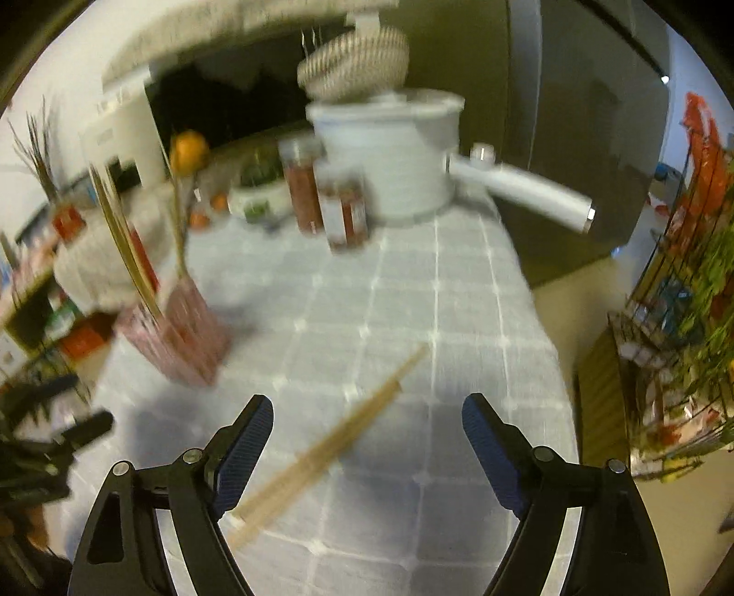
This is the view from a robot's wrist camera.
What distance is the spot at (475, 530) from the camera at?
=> 0.16 m from the camera.
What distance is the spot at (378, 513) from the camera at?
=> 0.18 m from the camera.
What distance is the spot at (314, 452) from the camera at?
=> 0.21 m from the camera.
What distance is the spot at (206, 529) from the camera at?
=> 0.04 m from the camera.
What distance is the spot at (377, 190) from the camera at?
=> 0.35 m from the camera.
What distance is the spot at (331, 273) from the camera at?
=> 0.35 m from the camera.
